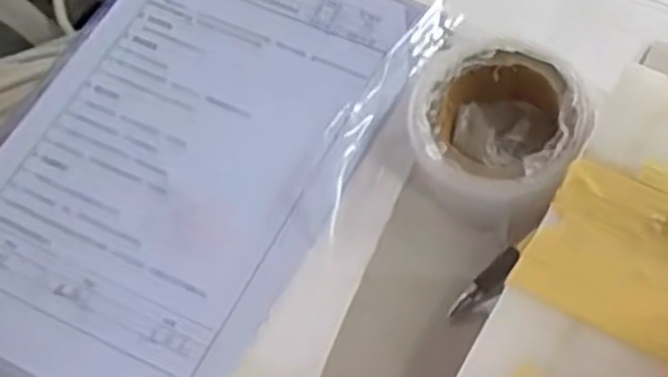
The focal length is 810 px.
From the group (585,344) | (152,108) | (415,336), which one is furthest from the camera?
(152,108)

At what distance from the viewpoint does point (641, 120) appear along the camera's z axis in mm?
405

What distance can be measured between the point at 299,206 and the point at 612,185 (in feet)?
0.61

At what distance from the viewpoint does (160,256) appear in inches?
19.92

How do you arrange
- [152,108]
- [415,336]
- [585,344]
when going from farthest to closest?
1. [152,108]
2. [415,336]
3. [585,344]

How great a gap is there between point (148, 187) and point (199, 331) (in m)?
0.10

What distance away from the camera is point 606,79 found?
43.8cm

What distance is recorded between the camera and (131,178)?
518 millimetres

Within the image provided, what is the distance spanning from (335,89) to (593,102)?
166 mm

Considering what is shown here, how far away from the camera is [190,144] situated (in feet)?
1.73

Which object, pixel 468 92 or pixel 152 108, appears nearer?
pixel 468 92

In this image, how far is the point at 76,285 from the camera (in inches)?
19.81

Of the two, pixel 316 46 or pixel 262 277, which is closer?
pixel 262 277

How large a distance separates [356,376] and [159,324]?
0.11 metres

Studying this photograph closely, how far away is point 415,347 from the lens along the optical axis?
1.464ft

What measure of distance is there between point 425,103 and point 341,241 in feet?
0.30

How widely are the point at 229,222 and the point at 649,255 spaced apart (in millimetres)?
243

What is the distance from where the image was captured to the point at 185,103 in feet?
1.76

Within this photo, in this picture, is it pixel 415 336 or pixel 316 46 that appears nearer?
pixel 415 336

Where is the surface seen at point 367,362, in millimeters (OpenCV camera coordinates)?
(20, 93, 451)

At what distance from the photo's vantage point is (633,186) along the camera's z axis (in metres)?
0.39

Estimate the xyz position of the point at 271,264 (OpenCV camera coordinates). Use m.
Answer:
(-0.033, 0.042, 0.483)

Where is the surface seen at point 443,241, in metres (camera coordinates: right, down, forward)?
(0.062, 0.030, 0.459)
